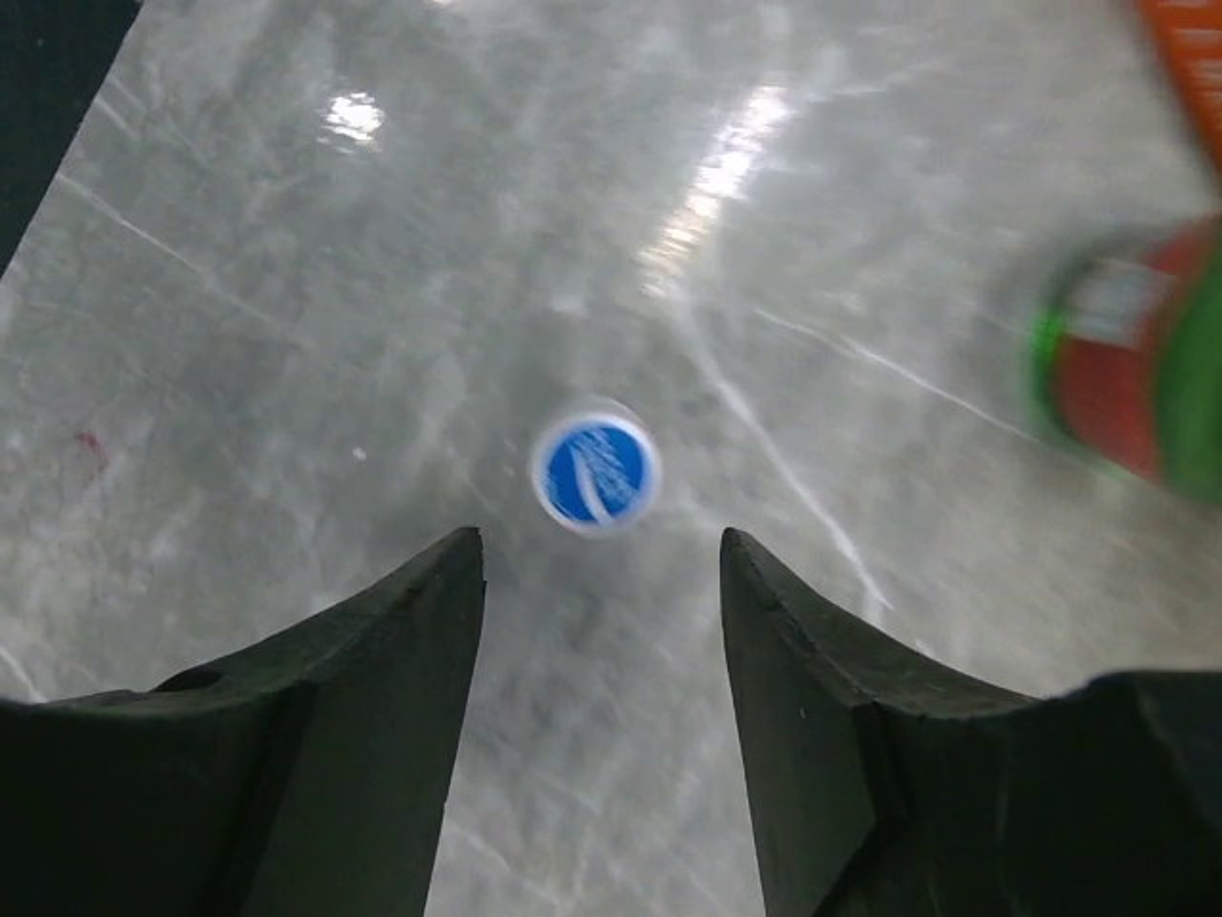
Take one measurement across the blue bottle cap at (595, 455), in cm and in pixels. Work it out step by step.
Physical size ≈ 2.9 cm
Edges: (595, 411), (595, 533)
Size in pixels = 533 - 411 = 122 px
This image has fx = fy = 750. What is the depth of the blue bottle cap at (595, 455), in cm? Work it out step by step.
Depth = focal length * physical size / size in pixels = 750 * 2.9 / 122 = 17.8 cm
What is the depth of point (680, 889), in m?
0.23
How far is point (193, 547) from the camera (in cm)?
17.8
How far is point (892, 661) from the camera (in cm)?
8.2
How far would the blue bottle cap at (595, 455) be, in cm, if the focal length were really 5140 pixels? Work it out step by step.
Depth = focal length * physical size / size in pixels = 5140 * 2.9 / 122 = 122.2 cm
